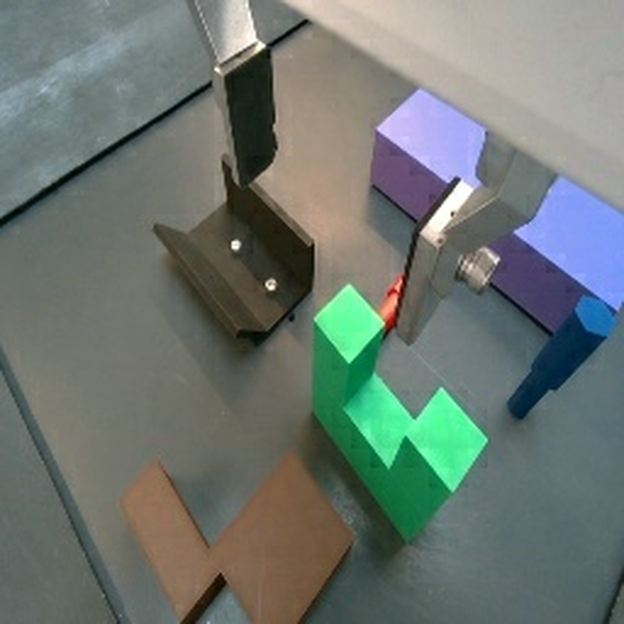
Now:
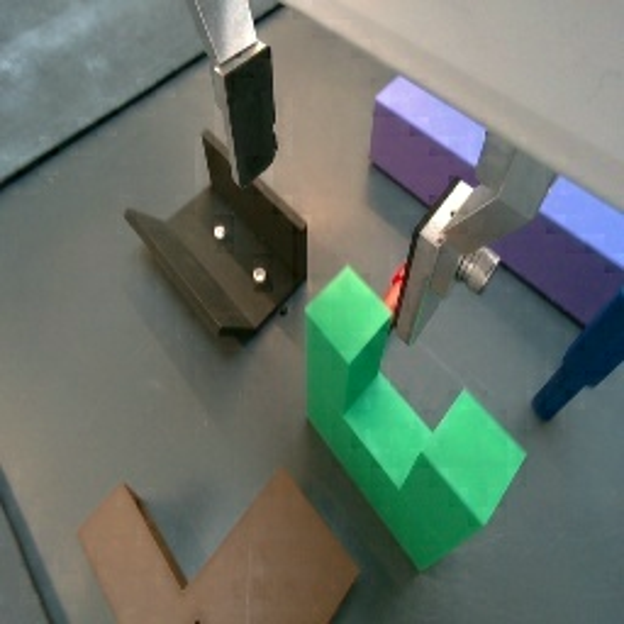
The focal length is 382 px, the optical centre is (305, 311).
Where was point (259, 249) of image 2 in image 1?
[271, 262]
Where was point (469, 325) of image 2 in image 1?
[455, 334]
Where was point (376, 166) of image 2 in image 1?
[376, 188]
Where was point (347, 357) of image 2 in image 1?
[348, 357]
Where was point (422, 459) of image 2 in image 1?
[406, 441]
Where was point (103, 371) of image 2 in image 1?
[133, 366]
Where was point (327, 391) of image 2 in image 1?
[331, 387]
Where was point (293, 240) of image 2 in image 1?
[302, 255]
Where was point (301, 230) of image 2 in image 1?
[308, 246]
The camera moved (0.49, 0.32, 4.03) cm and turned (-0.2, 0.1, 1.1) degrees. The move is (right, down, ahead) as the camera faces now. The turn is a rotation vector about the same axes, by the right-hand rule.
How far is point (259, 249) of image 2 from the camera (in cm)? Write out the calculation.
Same point in image 1: (271, 262)
Lens distortion: small, but non-square pixels can throw off triangulation
Depth ~ 32.0 cm
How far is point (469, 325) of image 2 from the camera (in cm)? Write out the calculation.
Same point in image 1: (455, 334)
Lens distortion: small
Without the rotation = (455, 334) rotated by (0.2, -0.1, -1.1) degrees = (455, 330)
Disparity in x = 455 - 469 = -14 px
Pixels from centre = 455 - 305 = 150 px
Depth = (focal length * move right - pixels from centre * move ahead) / disparity = (382 * 0.49 - 150 * 4.03) / (-14) = (187.18 - 604.5) / (-14) = -417.32 / (-14) = 29.8 cm
